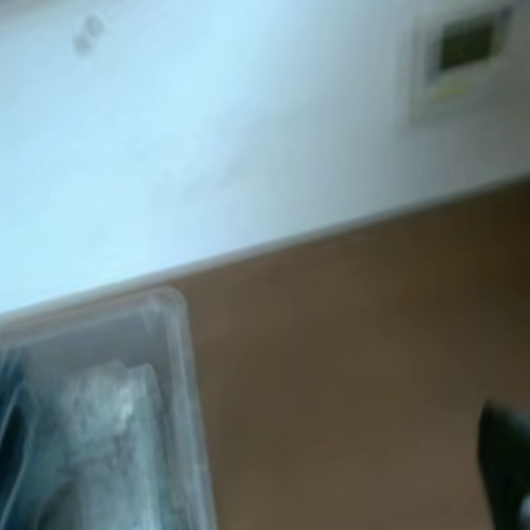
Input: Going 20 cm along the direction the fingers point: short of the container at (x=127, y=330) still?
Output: Yep.
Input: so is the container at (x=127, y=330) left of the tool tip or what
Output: Yep.
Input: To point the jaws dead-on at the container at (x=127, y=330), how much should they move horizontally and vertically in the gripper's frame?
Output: Left 8.4 cm; down 18.8 cm.
